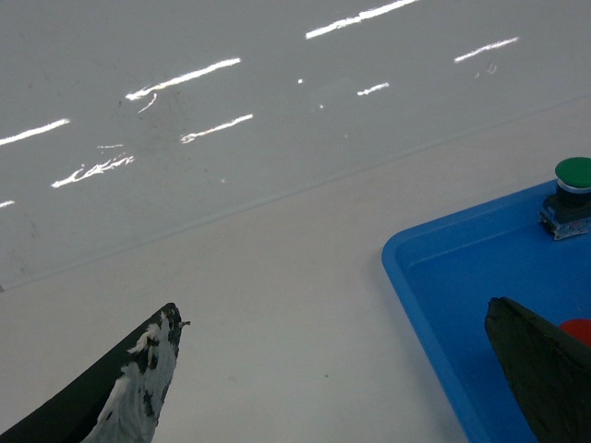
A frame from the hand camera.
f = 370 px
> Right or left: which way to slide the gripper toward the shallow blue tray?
Right
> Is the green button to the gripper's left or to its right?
Right
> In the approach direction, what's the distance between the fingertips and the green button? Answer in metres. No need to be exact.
About 0.23 metres
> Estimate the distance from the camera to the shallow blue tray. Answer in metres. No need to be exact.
About 0.37 metres
